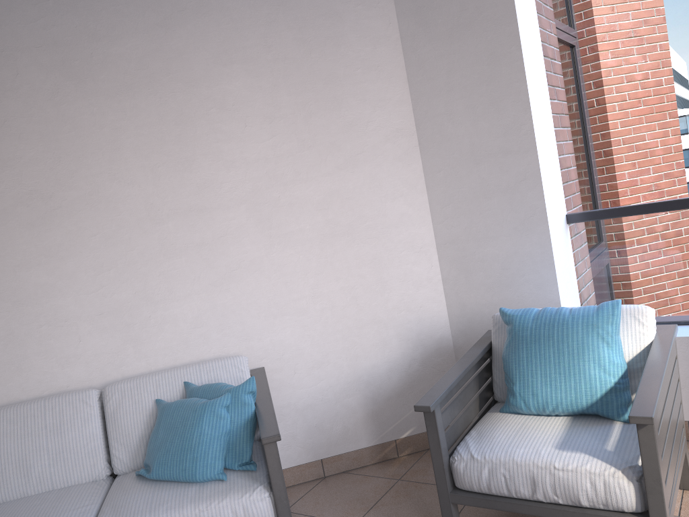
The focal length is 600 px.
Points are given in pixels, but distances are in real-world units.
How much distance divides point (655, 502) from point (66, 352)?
8.14ft

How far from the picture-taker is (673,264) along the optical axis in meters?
2.83

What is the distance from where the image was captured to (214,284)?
292 cm

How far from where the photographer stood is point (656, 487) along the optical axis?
180cm

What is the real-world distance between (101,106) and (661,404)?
2591 mm

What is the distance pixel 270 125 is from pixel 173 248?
0.76 meters

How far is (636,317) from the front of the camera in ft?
7.66

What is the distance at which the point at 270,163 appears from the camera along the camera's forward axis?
9.62 ft

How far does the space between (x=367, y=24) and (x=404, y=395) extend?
1.90 metres

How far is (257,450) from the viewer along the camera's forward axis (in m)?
2.58

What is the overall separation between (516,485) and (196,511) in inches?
44.9

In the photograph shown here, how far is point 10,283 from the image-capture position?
2.74 metres

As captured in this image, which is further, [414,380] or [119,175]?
[414,380]

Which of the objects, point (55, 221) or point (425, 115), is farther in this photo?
point (425, 115)

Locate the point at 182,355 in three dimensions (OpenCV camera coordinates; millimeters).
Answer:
(-788, 470, 2907)

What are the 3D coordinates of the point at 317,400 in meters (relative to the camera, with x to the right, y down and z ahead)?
(-0.14, 0.72, 3.05)

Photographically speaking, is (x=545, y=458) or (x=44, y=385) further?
(x=44, y=385)

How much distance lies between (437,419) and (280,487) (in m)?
0.63

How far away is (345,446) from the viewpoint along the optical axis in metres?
3.09

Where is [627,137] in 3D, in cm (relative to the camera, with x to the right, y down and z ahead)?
(239, -102, 504)

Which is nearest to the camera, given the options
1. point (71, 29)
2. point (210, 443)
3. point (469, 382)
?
point (210, 443)

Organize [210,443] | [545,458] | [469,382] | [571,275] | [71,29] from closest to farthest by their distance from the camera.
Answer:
[545,458] < [210,443] < [469,382] < [71,29] < [571,275]

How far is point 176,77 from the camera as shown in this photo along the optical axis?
282 centimetres
